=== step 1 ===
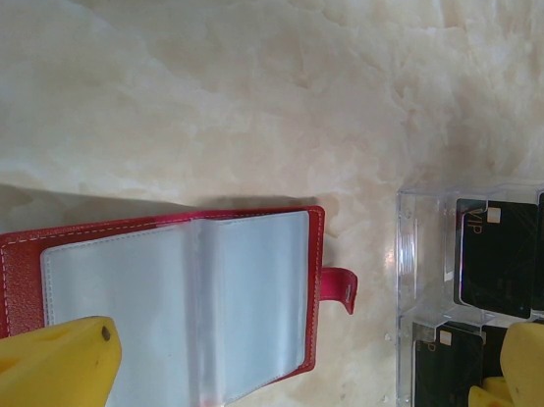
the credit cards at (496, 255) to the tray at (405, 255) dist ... 65 mm
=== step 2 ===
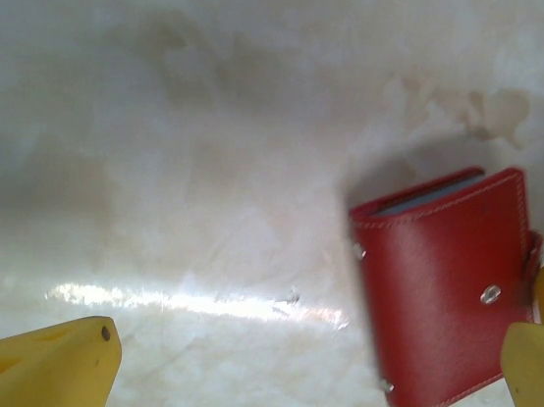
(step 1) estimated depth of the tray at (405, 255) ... 299 mm
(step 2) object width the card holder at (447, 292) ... 80 mm
